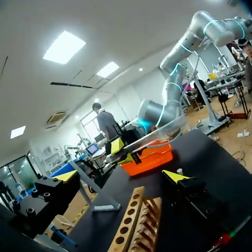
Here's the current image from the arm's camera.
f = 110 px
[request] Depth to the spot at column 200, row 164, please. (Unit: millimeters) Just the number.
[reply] 358
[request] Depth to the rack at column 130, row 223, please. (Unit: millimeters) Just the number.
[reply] 186
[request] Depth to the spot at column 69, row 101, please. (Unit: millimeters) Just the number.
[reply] 3458
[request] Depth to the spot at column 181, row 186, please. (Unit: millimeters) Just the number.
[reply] 63
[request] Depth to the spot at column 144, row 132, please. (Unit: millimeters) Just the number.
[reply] 457
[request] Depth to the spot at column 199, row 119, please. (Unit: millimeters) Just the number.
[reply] 2803
